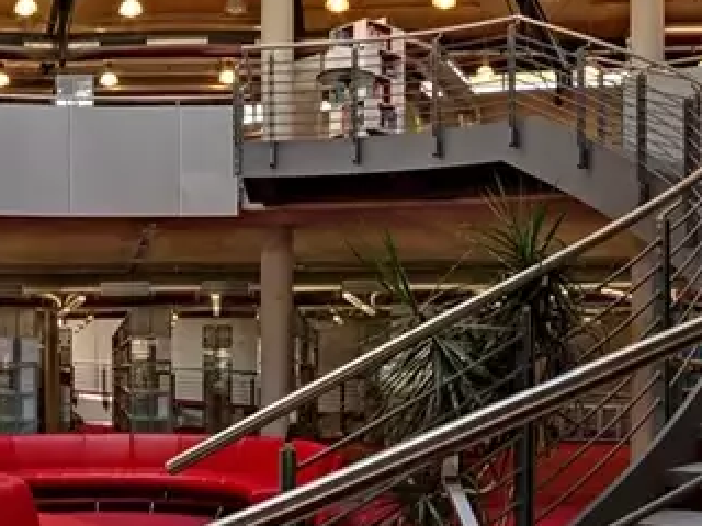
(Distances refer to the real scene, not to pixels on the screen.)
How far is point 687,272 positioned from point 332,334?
37.2 ft

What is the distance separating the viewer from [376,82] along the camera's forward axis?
11179mm

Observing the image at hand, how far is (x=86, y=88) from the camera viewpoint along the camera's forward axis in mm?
12476

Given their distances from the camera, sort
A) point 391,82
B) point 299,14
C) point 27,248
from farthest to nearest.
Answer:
1. point 299,14
2. point 27,248
3. point 391,82

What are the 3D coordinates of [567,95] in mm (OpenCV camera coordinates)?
(1834, -1423, 10960)

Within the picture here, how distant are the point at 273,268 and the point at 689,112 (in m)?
5.46

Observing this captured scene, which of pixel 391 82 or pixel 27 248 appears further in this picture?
pixel 27 248

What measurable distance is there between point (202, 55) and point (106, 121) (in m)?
7.37

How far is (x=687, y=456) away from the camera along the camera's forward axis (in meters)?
4.39

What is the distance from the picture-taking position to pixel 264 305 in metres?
13.1

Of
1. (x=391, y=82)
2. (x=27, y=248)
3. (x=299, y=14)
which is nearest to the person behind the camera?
(x=391, y=82)

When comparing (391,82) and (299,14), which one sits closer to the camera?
(391,82)

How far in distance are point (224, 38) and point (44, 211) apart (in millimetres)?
8416

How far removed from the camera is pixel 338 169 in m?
10.6

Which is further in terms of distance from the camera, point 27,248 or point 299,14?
point 299,14

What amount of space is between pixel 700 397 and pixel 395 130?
6.87 metres

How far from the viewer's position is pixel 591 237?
4.52 metres

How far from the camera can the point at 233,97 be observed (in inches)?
433

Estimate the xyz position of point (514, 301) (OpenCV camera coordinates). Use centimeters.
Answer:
(62, 15, 485)

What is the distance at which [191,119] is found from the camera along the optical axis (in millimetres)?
11939

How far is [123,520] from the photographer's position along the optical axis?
10.9 m

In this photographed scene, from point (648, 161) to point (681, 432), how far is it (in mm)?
4803

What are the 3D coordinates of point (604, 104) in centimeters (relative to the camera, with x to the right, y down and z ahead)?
(192, -120, 979)
